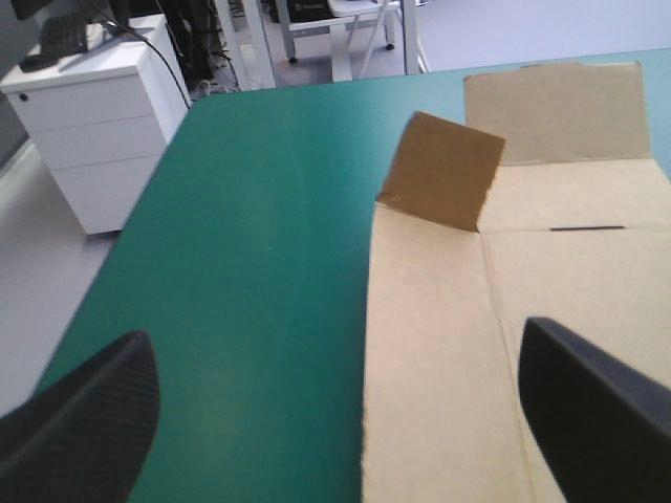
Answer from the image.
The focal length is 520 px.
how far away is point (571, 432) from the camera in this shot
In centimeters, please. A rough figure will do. About 10 centimeters from the camera.
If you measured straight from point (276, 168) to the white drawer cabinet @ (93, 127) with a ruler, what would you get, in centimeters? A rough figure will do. I get 123 centimeters.
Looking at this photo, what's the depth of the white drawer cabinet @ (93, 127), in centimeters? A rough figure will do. Roughly 160 centimeters from the viewpoint.
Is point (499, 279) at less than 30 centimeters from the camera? no
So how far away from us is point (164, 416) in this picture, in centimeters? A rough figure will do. Roughly 37 centimeters from the viewpoint.
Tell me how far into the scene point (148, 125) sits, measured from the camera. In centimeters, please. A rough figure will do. Maybe 161 centimeters.
